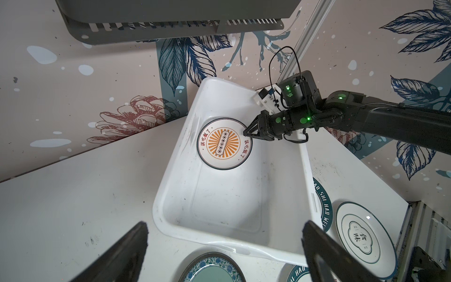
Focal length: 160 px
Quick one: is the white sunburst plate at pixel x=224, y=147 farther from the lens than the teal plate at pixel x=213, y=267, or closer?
Farther.
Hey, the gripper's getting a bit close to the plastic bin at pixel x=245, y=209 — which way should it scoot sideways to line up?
Right.
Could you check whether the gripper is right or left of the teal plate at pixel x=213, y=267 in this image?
Right.
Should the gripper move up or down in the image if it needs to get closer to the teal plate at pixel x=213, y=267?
Down.
